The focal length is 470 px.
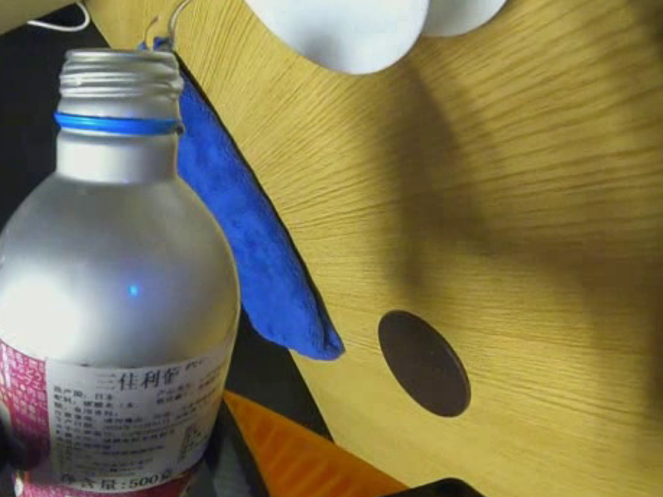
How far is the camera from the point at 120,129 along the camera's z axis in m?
0.079

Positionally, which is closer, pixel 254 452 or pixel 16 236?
pixel 16 236

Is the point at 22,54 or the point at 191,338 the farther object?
the point at 22,54

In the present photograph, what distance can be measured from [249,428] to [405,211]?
0.175 m

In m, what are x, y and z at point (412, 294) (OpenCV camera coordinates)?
(0.055, 0.033, 0.304)

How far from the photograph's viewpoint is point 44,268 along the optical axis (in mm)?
74

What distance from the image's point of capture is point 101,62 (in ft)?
0.248

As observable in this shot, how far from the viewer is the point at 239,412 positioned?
130 mm

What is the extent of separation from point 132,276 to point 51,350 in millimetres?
23

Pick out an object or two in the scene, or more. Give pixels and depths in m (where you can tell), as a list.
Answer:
- wooden table (543, 165)
- bottle (111, 292): 0.077 m

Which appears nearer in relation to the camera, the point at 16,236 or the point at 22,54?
the point at 16,236

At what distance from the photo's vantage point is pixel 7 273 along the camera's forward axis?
0.246 ft

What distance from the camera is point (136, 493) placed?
0.097 metres

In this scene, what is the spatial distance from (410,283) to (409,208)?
2.48 inches

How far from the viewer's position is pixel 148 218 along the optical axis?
8.5 centimetres

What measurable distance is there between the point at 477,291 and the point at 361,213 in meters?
0.097

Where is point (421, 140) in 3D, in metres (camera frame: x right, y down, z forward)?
(0.048, -0.056, 0.222)

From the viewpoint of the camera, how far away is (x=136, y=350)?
8.0cm
